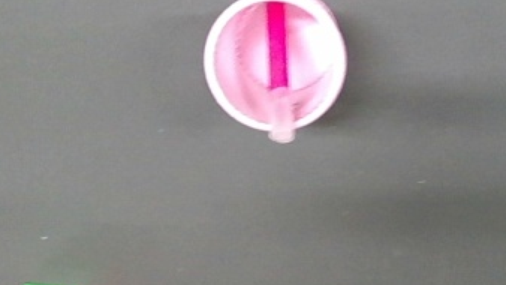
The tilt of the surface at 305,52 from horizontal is 4 degrees.
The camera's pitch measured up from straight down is 19 degrees.
